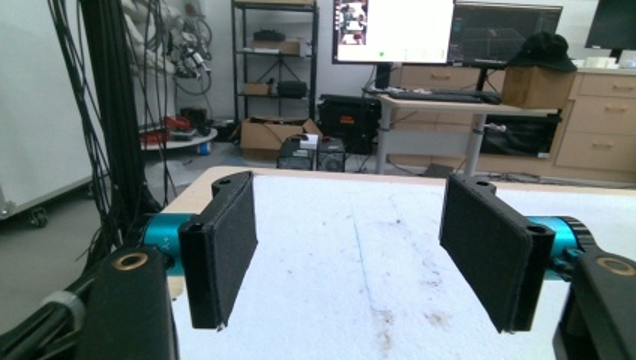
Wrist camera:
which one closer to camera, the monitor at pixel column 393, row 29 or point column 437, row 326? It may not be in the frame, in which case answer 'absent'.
point column 437, row 326
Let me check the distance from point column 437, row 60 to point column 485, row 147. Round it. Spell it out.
one hundred twenty-four centimetres
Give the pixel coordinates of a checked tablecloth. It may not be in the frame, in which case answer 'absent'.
absent
